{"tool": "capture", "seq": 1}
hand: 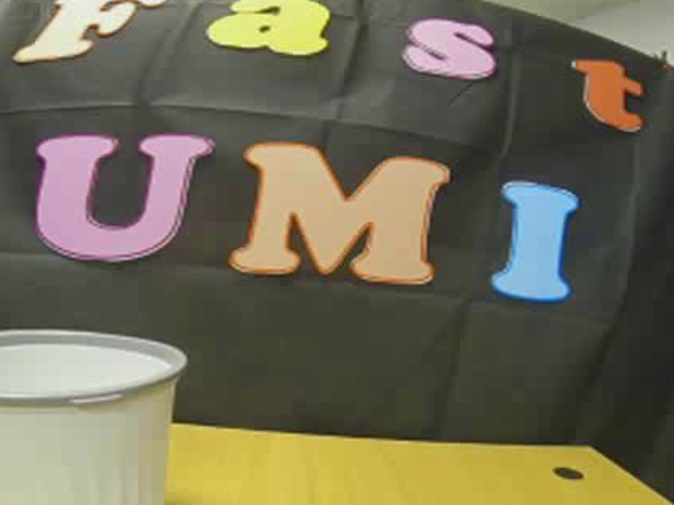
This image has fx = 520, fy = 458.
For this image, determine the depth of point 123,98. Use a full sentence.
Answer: The depth of point 123,98 is 26.0in.
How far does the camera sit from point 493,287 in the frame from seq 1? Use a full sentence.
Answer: Relative to the camera, point 493,287 in the frame from seq 1 sits at a depth of 27.4in.
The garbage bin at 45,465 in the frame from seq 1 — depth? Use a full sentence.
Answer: The range from the camera to the garbage bin at 45,465 in the frame from seq 1 is 8.0in.
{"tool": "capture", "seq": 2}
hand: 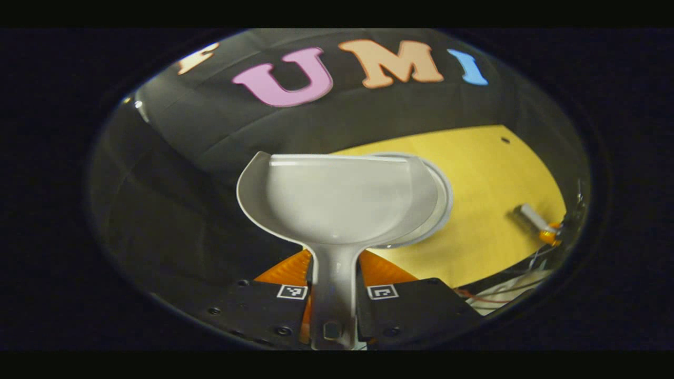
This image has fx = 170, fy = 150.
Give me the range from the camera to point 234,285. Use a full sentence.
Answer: Looking through the camera, point 234,285 is about 2.5in away.
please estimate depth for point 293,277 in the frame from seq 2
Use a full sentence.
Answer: The distance between the lens and point 293,277 in the frame from seq 2 is 3.4in.
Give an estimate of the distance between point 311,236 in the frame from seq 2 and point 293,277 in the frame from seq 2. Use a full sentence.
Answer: A straight line from point 311,236 in the frame from seq 2 to point 293,277 in the frame from seq 2 would be 2.6in long.
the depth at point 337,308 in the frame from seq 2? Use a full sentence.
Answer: The distance between the lens and point 337,308 in the frame from seq 2 is 3.1in.
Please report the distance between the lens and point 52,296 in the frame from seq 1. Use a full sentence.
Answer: The depth at point 52,296 in the frame from seq 1 is 24.8in.
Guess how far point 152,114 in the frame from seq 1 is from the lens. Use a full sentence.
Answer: Point 152,114 in the frame from seq 1 has a depth from the camera of 26.1in.
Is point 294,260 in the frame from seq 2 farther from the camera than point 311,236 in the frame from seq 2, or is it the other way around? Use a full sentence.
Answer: Out of point 294,260 in the frame from seq 2 and point 311,236 in the frame from seq 2, the one further from the camera is point 311,236 in the frame from seq 2.
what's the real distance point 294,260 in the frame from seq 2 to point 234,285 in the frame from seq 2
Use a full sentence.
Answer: In the real scene, point 294,260 in the frame from seq 2 and point 234,285 in the frame from seq 2 are separated by 2.1in, point to point.
